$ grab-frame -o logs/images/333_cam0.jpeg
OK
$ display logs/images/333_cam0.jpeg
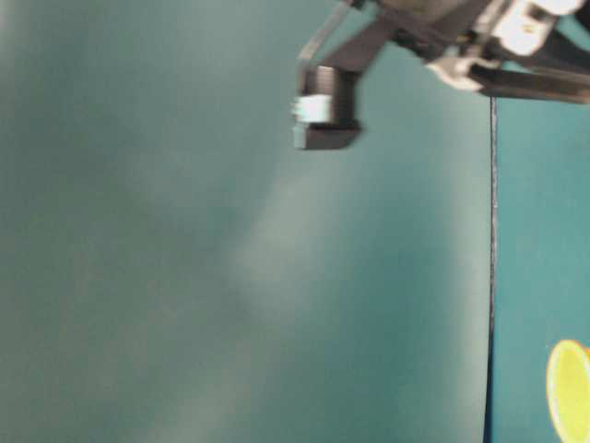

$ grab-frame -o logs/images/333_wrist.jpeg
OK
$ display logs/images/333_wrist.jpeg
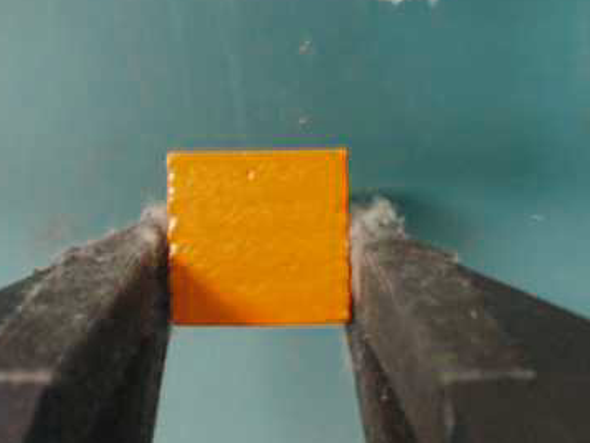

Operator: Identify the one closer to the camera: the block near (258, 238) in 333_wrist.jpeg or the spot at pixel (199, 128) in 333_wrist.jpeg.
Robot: The block near (258, 238) in 333_wrist.jpeg
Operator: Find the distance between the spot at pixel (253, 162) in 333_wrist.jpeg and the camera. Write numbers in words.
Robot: Six inches
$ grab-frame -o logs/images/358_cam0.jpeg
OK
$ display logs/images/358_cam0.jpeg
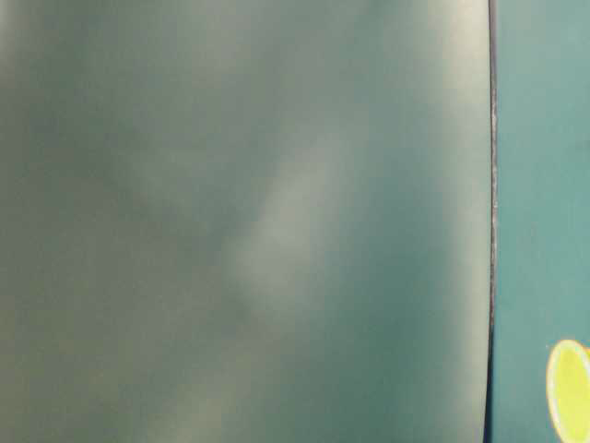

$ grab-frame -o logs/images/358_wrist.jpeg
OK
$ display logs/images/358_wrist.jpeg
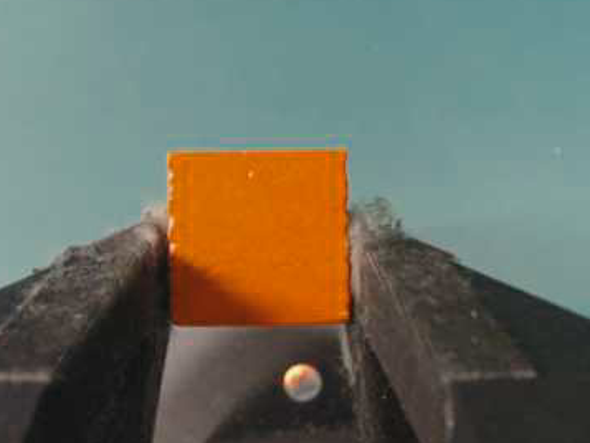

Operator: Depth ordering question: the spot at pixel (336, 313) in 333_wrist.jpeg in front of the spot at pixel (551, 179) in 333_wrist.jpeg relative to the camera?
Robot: Yes
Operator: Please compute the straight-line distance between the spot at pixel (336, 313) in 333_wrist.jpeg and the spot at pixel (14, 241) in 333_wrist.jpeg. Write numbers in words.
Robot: Three inches
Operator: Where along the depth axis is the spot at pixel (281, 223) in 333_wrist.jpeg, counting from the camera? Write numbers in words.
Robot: Six inches
